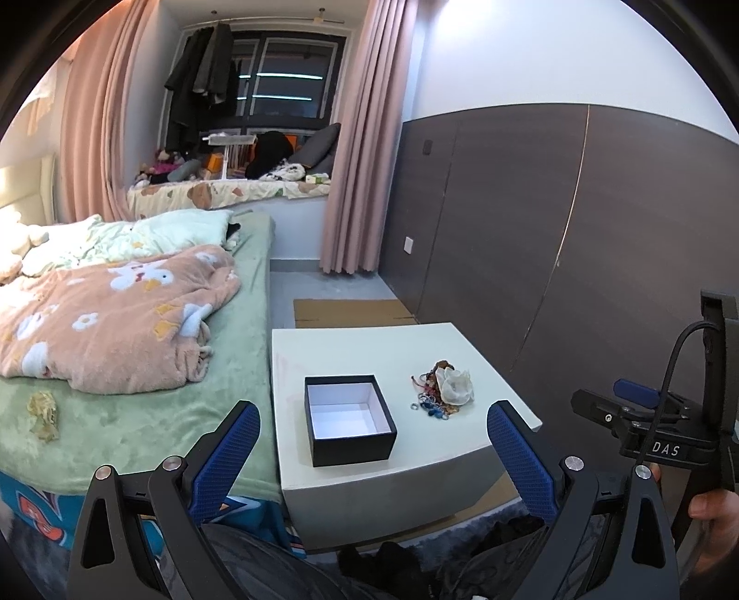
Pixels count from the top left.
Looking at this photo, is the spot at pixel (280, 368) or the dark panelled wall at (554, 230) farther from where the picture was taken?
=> dark panelled wall at (554, 230)
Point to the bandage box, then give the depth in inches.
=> Not in this picture.
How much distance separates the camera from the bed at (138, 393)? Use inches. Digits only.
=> 13.2
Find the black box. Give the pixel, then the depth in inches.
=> (348, 426), 15.2 inches
